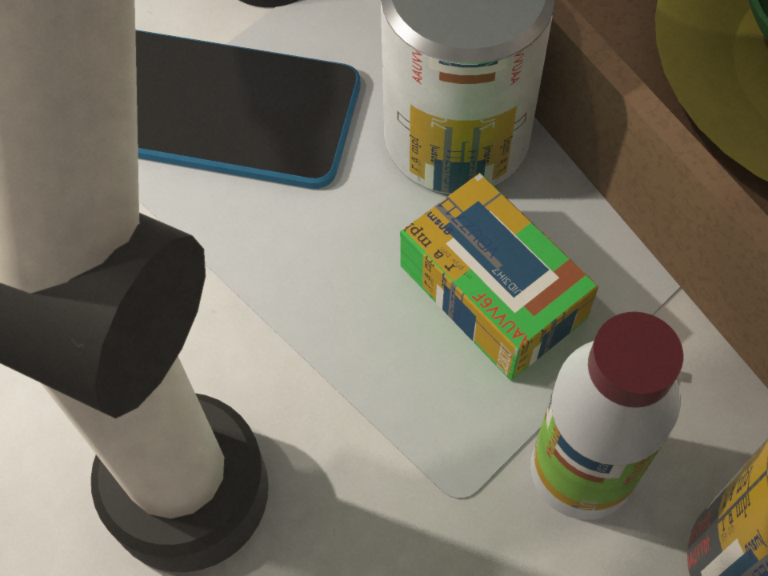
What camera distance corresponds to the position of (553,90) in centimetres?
53.3

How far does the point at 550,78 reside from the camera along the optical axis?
53.0 cm

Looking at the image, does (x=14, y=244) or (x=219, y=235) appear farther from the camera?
(x=219, y=235)

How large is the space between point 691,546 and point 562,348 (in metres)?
0.105

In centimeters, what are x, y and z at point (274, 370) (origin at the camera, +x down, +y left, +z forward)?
(3.8, 5.1, 50.5)

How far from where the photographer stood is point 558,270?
0.486 m

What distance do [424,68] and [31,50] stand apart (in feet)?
0.835

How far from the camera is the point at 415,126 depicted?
0.501 meters

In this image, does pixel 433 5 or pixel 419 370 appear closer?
pixel 433 5

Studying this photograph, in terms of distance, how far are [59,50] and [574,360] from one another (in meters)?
0.232

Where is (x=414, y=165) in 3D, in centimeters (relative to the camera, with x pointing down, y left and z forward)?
(-5.9, -1.5, 53.0)

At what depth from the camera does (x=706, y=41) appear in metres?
0.570

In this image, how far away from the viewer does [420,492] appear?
478mm

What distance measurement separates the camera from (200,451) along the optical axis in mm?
404

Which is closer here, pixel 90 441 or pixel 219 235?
pixel 90 441

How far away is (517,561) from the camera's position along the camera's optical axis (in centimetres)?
46.4

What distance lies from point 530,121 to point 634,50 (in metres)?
0.101
